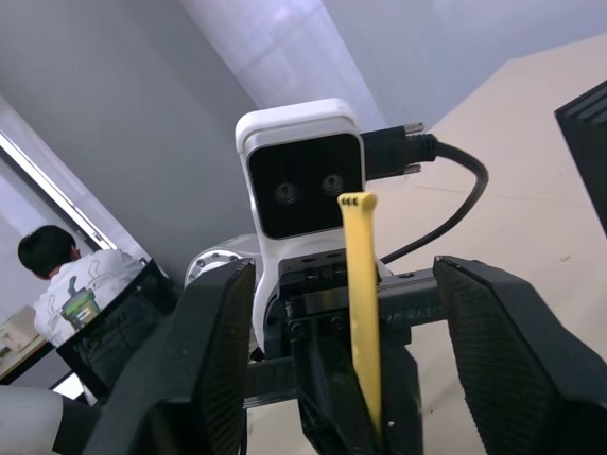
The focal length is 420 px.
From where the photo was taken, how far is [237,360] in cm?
7.6

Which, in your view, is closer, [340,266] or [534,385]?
[534,385]

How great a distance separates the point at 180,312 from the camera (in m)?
0.07

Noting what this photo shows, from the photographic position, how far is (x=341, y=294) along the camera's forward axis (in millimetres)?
148

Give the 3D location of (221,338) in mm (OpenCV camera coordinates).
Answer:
(-13, 18, 68)

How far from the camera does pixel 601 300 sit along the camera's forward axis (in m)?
0.27

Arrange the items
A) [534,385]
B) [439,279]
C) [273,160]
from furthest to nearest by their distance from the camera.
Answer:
[273,160] > [439,279] > [534,385]

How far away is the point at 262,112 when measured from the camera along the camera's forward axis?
15.4 cm

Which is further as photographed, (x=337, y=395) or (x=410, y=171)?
(x=410, y=171)

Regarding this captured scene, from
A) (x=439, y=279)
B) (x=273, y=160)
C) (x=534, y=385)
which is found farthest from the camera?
(x=273, y=160)

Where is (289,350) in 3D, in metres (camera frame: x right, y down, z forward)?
(-0.005, 0.043, 0.145)

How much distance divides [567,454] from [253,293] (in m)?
0.06

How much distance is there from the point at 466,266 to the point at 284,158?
0.08 metres

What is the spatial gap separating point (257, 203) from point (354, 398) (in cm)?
8.0

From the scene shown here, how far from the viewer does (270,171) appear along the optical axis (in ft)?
0.50

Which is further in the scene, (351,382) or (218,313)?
(351,382)

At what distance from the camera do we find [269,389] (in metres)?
0.14

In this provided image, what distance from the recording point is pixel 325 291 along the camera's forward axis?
152 mm

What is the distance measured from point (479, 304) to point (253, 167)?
0.10 metres

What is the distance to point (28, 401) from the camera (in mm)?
295

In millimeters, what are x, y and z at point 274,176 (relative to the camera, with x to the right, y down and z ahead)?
(-11, -18, 153)

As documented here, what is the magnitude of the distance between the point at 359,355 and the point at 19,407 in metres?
0.29

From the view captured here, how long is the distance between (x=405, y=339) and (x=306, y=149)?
0.07 metres
